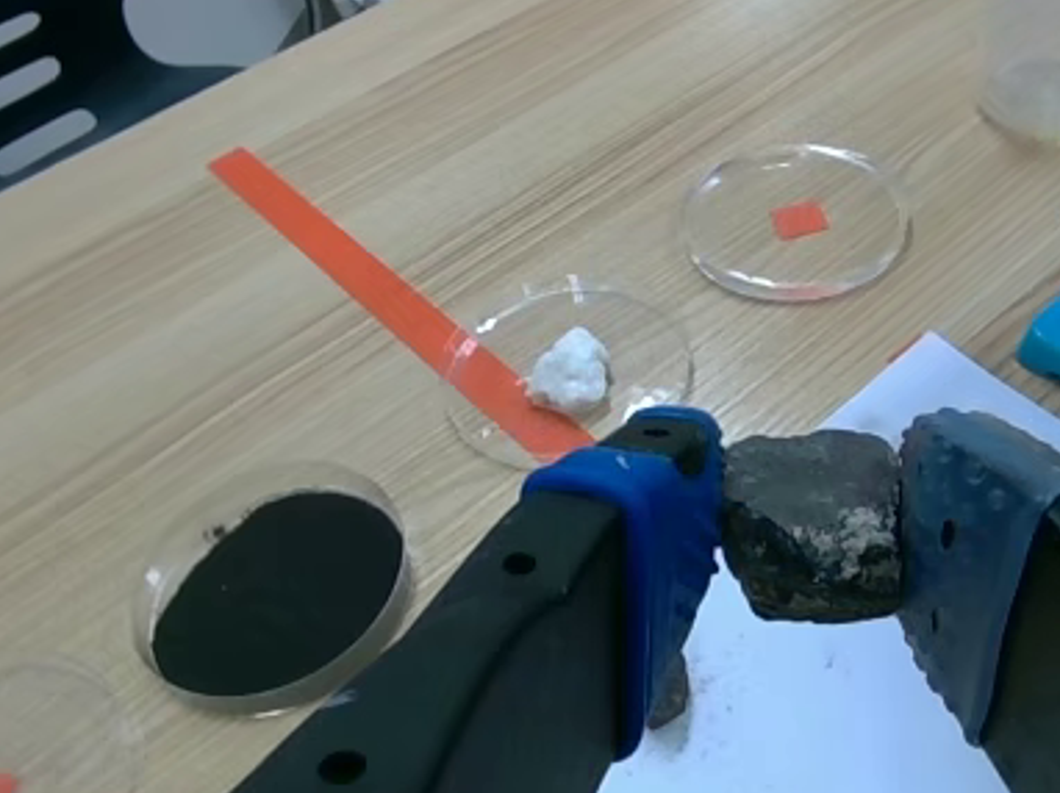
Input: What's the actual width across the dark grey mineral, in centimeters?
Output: about 2.2 cm
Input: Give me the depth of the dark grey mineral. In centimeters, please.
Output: about 13.6 cm
